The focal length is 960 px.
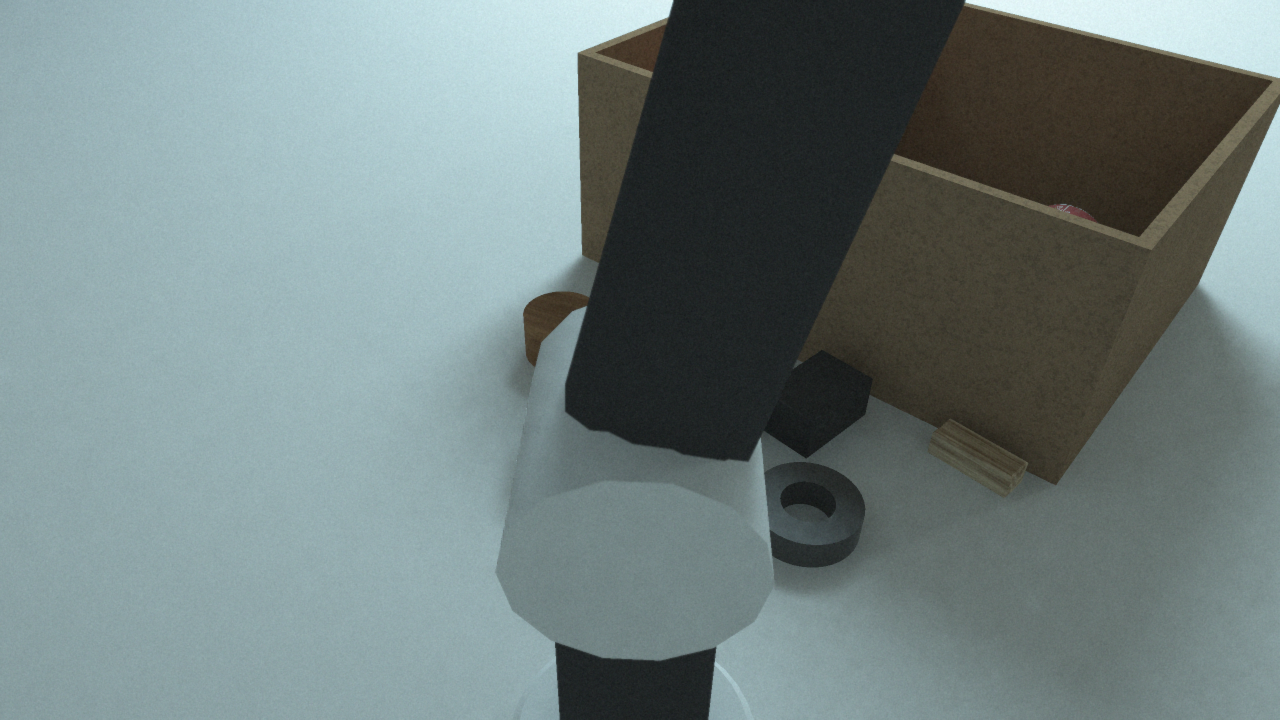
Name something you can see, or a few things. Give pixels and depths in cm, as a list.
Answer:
- block [977, 457]: 58.5 cm
- box [818, 403]: 60.1 cm

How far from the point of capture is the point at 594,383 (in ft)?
0.90

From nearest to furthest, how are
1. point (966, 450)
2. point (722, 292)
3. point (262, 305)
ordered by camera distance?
point (722, 292)
point (966, 450)
point (262, 305)

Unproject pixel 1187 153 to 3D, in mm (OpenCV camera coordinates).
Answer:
(415, -156, 727)

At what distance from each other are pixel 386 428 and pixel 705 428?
401 millimetres

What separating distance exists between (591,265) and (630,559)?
0.52 meters

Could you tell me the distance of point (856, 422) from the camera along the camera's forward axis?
2.087ft

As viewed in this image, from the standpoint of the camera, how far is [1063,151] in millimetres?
787

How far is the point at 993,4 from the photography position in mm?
1316

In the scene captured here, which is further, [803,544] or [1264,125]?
[1264,125]

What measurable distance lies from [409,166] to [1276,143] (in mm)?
876

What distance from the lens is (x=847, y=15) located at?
19.5 centimetres

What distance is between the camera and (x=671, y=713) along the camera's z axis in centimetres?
36.2

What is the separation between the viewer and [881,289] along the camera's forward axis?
61.0cm

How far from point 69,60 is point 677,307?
3.722 ft

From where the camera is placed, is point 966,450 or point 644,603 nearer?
point 644,603

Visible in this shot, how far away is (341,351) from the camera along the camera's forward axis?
686 millimetres

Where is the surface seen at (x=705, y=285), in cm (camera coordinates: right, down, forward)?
(1.6, -1.9, 23.9)
